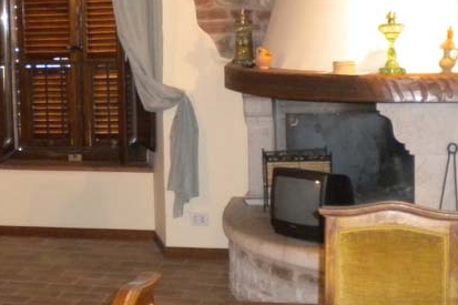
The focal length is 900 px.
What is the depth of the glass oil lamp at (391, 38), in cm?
428.3
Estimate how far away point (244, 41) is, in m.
5.218
